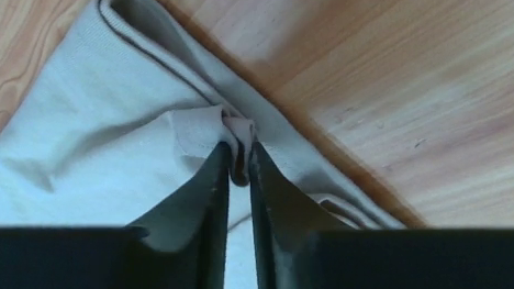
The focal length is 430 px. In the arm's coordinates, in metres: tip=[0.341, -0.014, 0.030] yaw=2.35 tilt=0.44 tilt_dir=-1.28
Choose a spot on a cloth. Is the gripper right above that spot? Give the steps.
Cloth: at (130, 103)
Spot straight below the gripper: (252, 134)
Error right in the image ≈ -0.047 m
Error up in the image ≈ 0.005 m
Image right, in the arm's axes = (cos(yaw), sin(yaw)) = (cos(2.35), sin(2.35)) = (-0.703, 0.711)
Image up, in the arm's axes = (-sin(yaw), cos(yaw)) = (-0.711, -0.703)
Move = error right × image right + error up × image up = -0.047 × (-0.703, 0.711) + 0.005 × (-0.711, -0.703) = (0.029, -0.037) m
Goal = tip + move = (0.341, -0.014) + (0.029, -0.037) = (0.370, -0.051) m
Distance to move = √(0.029² + (-0.037)²) = 0.047 m
Lined up (within 0.02 m)? 0.047 ≥ 0.02, so no
